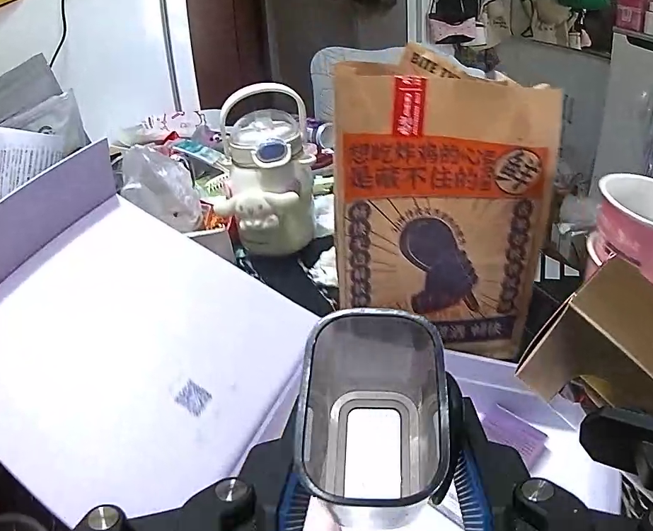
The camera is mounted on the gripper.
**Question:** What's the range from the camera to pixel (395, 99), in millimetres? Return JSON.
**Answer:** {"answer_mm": 243}

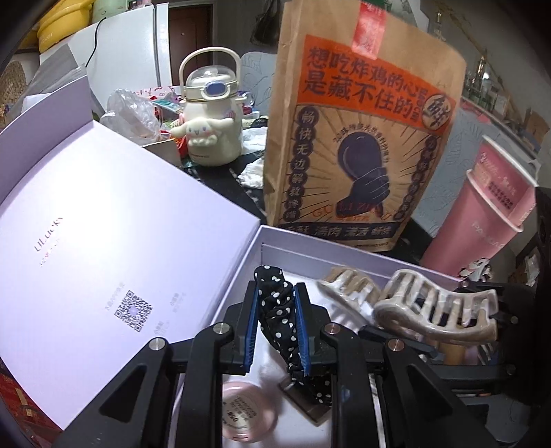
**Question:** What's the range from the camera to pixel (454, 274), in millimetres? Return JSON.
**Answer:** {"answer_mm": 163}

